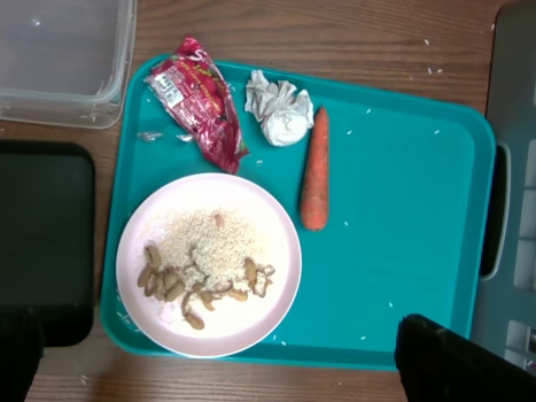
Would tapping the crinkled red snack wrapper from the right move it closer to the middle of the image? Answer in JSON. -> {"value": "no"}
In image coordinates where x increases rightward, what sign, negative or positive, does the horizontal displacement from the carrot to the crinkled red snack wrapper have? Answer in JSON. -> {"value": "negative"}
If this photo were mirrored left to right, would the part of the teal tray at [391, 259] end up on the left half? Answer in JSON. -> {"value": "yes"}
